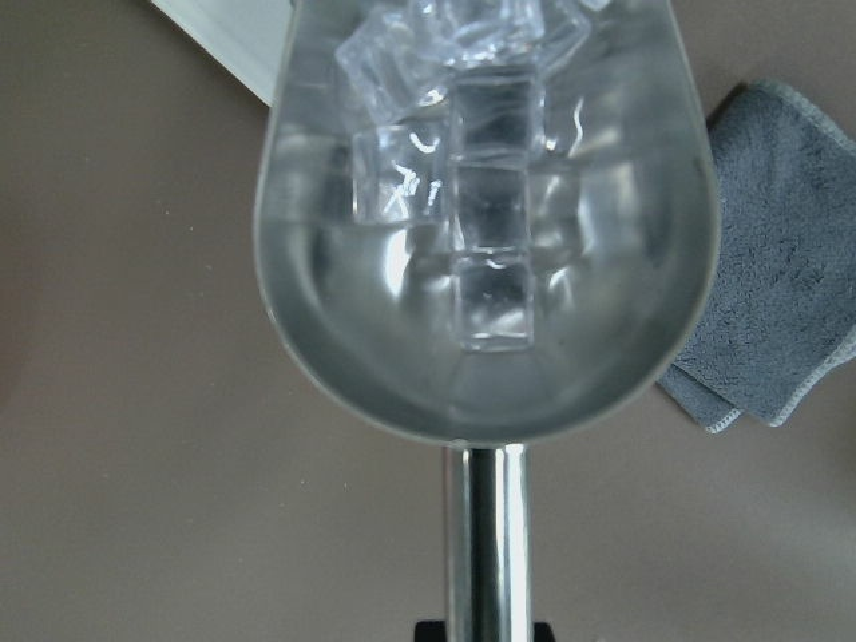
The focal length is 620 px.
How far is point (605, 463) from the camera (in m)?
0.331
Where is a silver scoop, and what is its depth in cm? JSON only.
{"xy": [471, 348], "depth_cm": 9.5}
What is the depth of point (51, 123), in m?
0.284
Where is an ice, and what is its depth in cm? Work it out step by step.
Location: (495, 304)
Edge pixels: (492, 255), (495, 351)
Span in the image = sqrt((495 - 492)**2 + (351 - 255)**2) = 96 px
Physical span ~ 1.5 cm
Depth = focal length * physical span / span in the image = 620 * 1.5 / 96 = 9.7 cm
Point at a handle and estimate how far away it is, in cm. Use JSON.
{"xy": [486, 480], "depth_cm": 8.5}
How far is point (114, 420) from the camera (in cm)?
33.1
